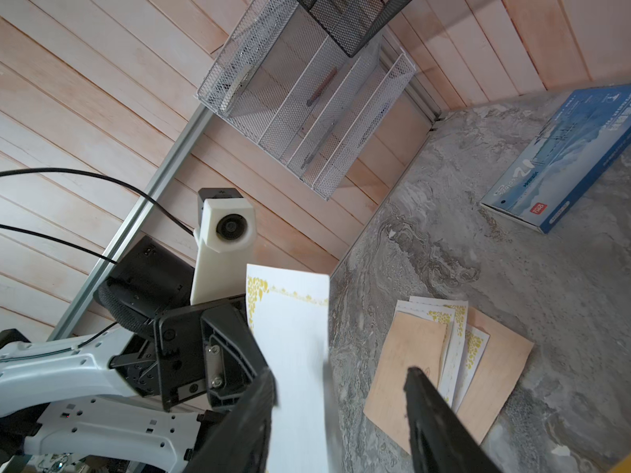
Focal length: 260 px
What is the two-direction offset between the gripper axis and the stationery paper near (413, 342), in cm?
9.7 right and 20.2 down
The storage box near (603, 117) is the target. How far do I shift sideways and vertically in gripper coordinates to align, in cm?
30.3 right and 6.4 up
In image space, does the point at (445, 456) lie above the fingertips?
no
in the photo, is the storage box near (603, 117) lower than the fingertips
no
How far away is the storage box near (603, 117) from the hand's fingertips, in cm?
41.3
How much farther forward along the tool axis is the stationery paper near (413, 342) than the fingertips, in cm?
20.3
